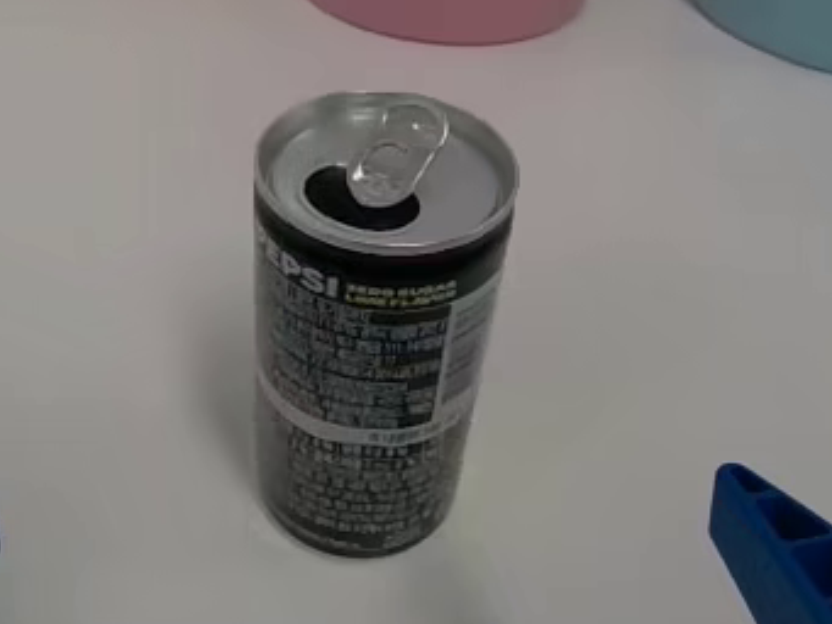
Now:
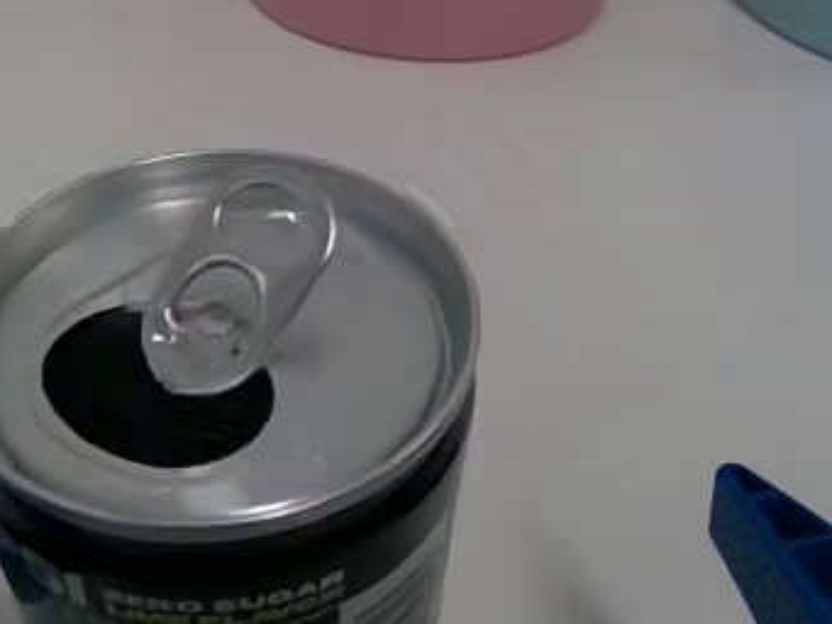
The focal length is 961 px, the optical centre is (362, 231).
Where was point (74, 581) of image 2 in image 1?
[332, 281]
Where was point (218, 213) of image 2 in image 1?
[385, 119]
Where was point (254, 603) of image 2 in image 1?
[416, 292]
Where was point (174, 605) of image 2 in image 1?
[380, 291]
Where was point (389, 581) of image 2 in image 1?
[474, 295]
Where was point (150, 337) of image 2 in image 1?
[351, 179]
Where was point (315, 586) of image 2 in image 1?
[444, 286]
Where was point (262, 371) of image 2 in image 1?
[411, 195]
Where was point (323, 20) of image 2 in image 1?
[363, 10]
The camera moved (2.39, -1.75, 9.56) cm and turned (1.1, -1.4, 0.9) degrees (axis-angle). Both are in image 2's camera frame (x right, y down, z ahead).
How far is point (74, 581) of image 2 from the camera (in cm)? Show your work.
Same point in image 1: (332, 281)
Lens distortion: small
With the camera's turn undone = (332, 281) rotated by (-1.1, 1.4, -0.9) degrees = (356, 300)
Disparity in x = 356 - 74 = 282 px
Pixels from centre = 356 - 362 = -6 px
Depth = (focal length * move right - pixels from centre * move ahead) / disparity = (961 * 2.39 - (-6) * 9.56) / 282 = (2296.79 - (-57.36)) / 282 = 2354.15 / 282 = 8.3 cm
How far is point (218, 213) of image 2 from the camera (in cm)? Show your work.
Same point in image 1: (385, 119)
Lens distortion: small
With the camera's turn undone = (385, 119) rotated by (-1.1, 1.4, -0.9) degrees = (407, 137)
Disparity in x = 407 - 218 = 189 px
Pixels from centre = 407 - 362 = 45 px
Depth = (focal length * move right - pixels from centre * move ahead) / disparity = (961 * 2.39 - 45 * 9.56) / 189 = (2296.79 - 430.2) / 189 = 1866.59 / 189 = 9.9 cm
